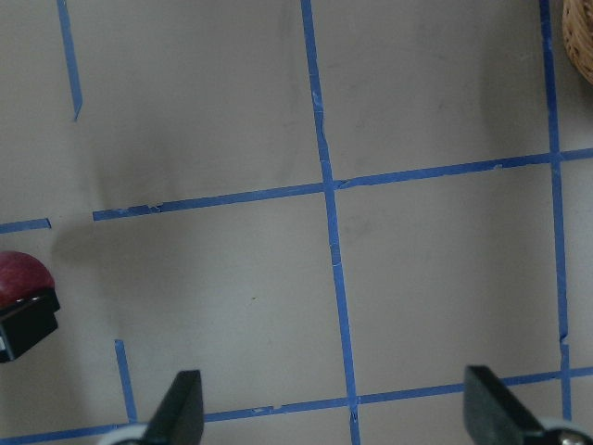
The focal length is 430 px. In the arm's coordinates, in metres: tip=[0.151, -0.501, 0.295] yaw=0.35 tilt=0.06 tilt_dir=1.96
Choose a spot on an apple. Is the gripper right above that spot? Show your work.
Apple: pixel (23, 273)
Spot straight below the gripper: (311, 262)
Error right in the image ≈ -0.258 m
Error up in the image ≈ 0.005 m (as if seen from straight overhead; perspective puts the point's pixel below the landing spot)
Image right, in the arm's axes = (cos(yaw), sin(yaw)) = (cos(0.35), sin(0.35)) = (0.939, 0.343)
Image up, in the arm's axes = (-sin(yaw), cos(yaw)) = (-0.343, 0.939)
Move = error right × image right + error up × image up = -0.258 × (0.939, 0.343) + 0.005 × (-0.343, 0.939) = (-0.244, -0.084) m
New position = tip + move = (0.151, -0.501) + (-0.244, -0.084) = (-0.093, -0.585) m
Length of the move = √((-0.244)² + (-0.084)²) = 0.258 m
Lined up (within 0.02 m)? 0.258 ≥ 0.02, so no
